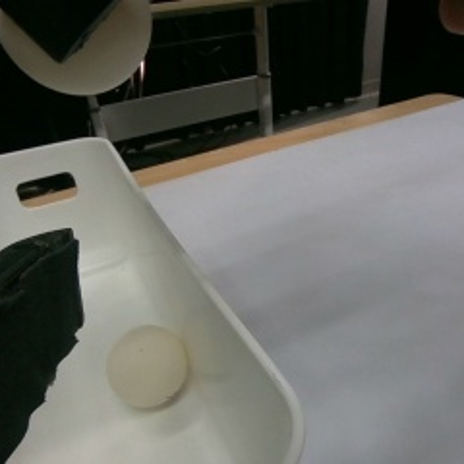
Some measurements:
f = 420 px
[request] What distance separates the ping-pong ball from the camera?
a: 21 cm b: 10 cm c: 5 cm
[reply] a
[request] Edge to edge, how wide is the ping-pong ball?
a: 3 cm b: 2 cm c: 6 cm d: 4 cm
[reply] d
